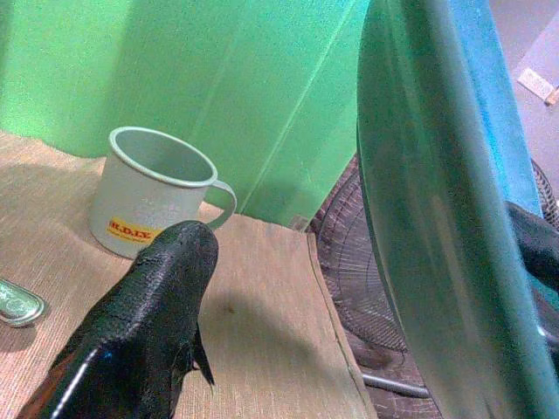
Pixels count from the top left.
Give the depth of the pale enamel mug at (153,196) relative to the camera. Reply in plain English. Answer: The pale enamel mug at (153,196) sits about 243 millimeters away.
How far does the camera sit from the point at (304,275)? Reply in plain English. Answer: About 361 millimeters.
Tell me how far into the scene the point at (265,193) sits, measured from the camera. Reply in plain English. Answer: 394 millimeters from the camera.
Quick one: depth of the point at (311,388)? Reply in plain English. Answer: I'd say 241 millimeters.
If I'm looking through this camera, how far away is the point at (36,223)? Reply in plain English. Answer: That's 246 millimeters.
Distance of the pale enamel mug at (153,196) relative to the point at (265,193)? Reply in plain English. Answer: Estimated: 166 millimeters.
